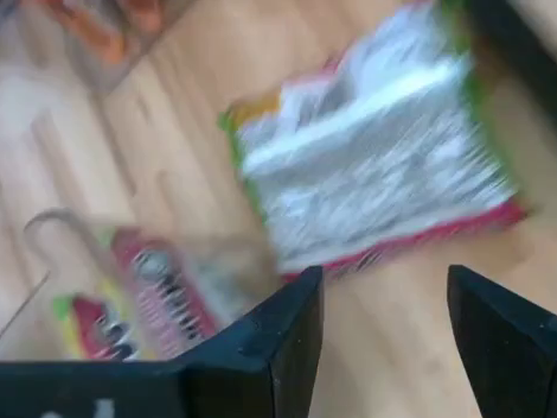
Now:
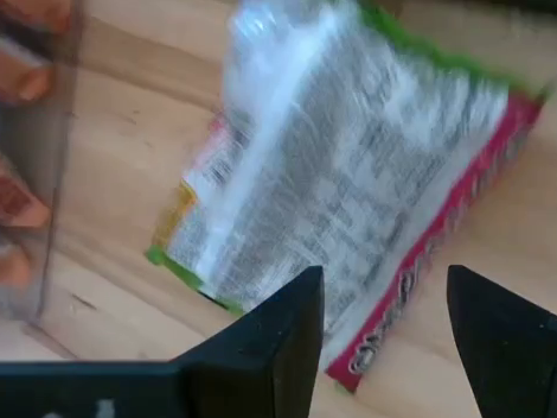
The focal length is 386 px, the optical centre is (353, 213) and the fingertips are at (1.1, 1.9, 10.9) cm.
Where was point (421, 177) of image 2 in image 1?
[423, 205]
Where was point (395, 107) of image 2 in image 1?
[439, 157]
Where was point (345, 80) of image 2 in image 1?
[425, 116]
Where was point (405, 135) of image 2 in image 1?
[434, 177]
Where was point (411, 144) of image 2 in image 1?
[433, 183]
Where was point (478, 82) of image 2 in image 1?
[498, 176]
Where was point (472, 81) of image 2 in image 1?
[498, 172]
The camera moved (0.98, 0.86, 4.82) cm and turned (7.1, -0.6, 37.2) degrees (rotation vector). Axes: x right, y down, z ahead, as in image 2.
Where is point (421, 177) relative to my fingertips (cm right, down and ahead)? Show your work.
Match in image 1: (423, 205)
Lens distortion: small
With the camera's turn undone = (423, 205) rotated by (-7.1, 0.6, -37.2) degrees = (423, 208)
Disparity in y = 208 - 177 = 31 px
Pixels from centre = 208 - 213 = -5 px
Depth = (focal length · move down - pixels from centre · move ahead) / disparity = (386 · 0.86 - (-5) · 4.82) / 31 = (331.96 - (-24.1)) / 31 = 356.06 / 31 = 11.5 cm
Right of the camera = (x - centre x) · depth / focal length = (421 - 353) · 11.5 / 386 = 2.0 cm
Down from the camera = (y - centre y) · depth / focal length = (177 - 213) · 11.5 / 386 = -1.1 cm
Offset = (right, down, depth) - fingertips = (2.0, -1.1, 11.5) - (1.1, 1.9, 10.9) = (0.9, -3.0, 0.6) cm
Between the fingers? no
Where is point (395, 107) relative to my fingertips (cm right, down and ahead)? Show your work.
Match in image 1: (439, 157)
Lens distortion: small
With the camera's turn undone = (439, 157) rotated by (-7.1, 0.6, -37.2) degrees = (406, 161)
Disparity in y = 161 - 107 = 54 px
Pixels from centre = 161 - 213 = -52 px
Depth = (focal length · move down - pixels from centre · move ahead) / disparity = (386 · 0.86 - (-52) · 4.82) / 54 = (331.96 - (-250.64)) / 54 = 582.6 / 54 = 10.8 cm
Right of the camera = (x - centre x) · depth / focal length = (395 - 353) · 10.8 / 386 = 1.2 cm
Down from the camera = (y - centre y) · depth / focal length = (107 - 213) · 10.8 / 386 = -3.0 cm
Offset = (right, down, depth) - fingertips = (1.2, -3.0, 10.8) - (1.1, 1.9, 10.9) = (0.1, -4.9, -0.1) cm
Between the fingers? no
